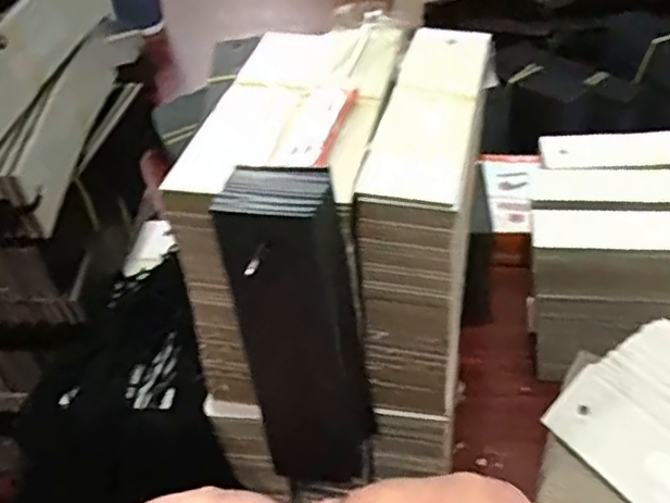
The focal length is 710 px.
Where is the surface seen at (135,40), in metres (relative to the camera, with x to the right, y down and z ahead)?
(-0.212, -0.224, 0.759)

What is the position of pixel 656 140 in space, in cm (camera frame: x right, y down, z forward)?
(19.3, -6.7, 42.4)

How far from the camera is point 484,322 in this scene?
1.570ft

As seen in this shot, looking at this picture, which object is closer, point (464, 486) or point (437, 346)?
point (464, 486)

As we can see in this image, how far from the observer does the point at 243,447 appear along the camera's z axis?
31.7 centimetres

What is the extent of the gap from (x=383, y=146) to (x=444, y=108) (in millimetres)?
34

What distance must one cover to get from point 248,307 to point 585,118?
37.6 centimetres

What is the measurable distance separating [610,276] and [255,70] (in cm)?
20.7

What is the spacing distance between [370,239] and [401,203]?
1.9 cm

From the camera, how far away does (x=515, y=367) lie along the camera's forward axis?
44.6cm

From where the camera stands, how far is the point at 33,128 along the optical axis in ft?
0.95

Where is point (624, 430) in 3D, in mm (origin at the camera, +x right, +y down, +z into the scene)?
(123, 76, 301)

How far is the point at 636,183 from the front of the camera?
40.3 centimetres

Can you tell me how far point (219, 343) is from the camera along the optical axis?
11.32 inches

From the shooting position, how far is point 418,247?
0.777 ft

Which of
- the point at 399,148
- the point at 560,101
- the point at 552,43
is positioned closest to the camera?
the point at 399,148

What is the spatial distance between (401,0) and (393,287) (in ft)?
2.16

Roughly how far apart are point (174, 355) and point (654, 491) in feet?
0.69

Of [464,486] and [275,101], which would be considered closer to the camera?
[464,486]

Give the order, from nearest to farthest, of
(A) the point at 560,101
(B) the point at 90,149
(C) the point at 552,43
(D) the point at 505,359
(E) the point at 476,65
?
(E) the point at 476,65 < (B) the point at 90,149 < (D) the point at 505,359 < (A) the point at 560,101 < (C) the point at 552,43

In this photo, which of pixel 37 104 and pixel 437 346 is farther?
pixel 37 104

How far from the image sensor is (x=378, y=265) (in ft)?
0.81

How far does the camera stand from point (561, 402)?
1.054 ft
